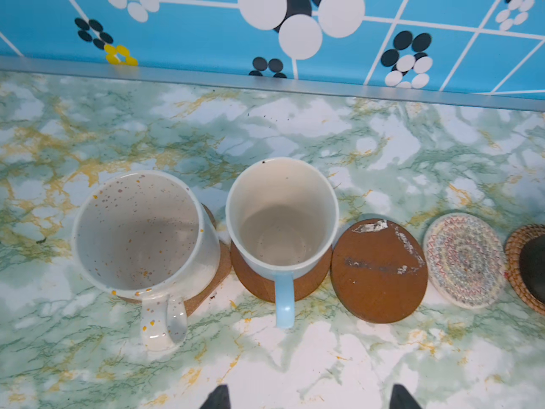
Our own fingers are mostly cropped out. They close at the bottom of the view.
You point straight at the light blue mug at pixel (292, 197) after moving 1.2 cm left and 0.1 cm up.
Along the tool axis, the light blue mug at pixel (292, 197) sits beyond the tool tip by 18.7 cm.
